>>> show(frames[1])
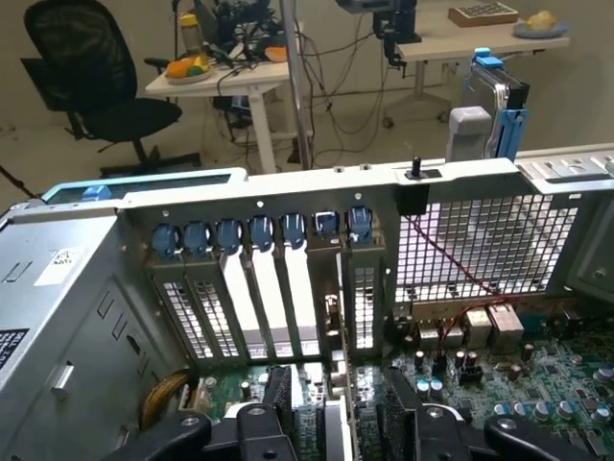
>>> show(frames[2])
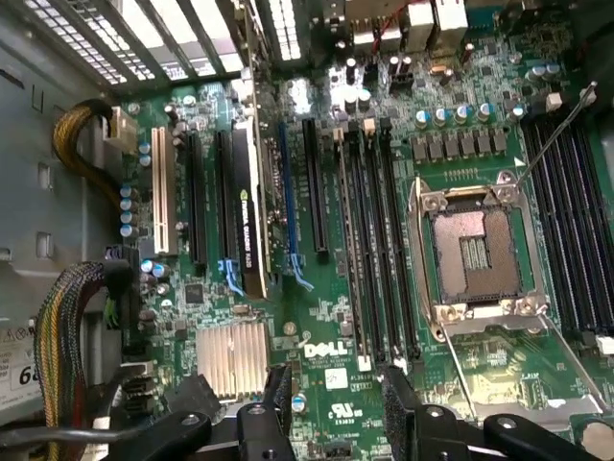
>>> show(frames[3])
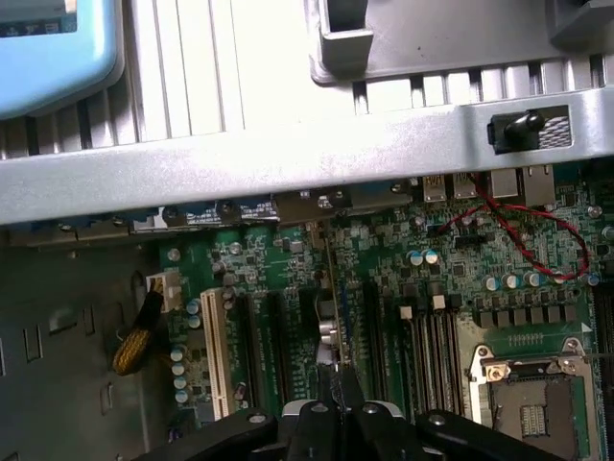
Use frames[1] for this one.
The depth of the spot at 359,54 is nine feet.
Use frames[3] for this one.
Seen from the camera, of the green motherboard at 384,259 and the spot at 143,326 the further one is the green motherboard at 384,259.
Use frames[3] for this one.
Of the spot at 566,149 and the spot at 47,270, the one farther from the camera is the spot at 47,270.
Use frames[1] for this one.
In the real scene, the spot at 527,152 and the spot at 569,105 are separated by five feet, point to point.
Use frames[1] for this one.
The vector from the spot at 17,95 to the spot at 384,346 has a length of thirteen feet.
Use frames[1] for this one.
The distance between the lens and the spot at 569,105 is six feet.
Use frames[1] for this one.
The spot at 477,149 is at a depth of one foot.
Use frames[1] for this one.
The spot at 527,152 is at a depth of two feet.
